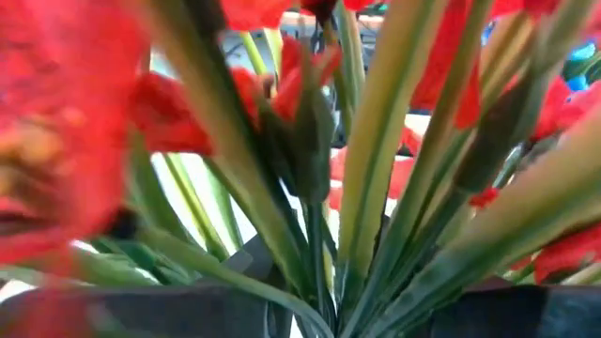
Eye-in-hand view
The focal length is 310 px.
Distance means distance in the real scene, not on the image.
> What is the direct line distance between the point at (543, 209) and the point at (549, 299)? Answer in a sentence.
My estimate is 0.039 m.
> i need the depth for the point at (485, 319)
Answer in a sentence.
I'd say 0.045 m.
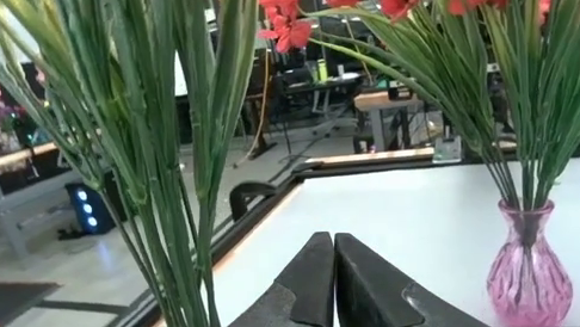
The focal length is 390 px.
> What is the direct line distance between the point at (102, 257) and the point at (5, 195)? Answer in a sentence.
My estimate is 0.855 m.
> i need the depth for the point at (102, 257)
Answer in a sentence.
I'd say 2.813 m.
